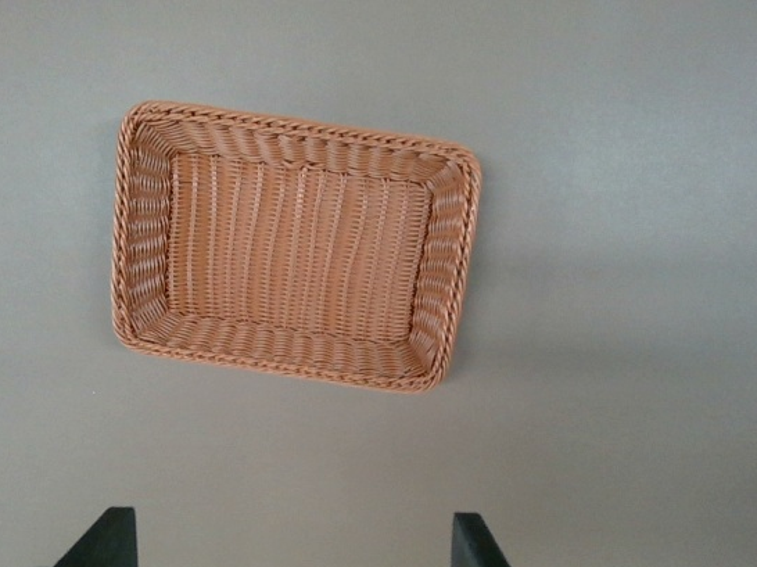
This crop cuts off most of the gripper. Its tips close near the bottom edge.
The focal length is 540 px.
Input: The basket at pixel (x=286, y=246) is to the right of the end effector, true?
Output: no
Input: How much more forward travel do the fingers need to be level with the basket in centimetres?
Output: 42.6cm
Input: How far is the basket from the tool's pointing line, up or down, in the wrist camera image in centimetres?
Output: up: 12.5cm
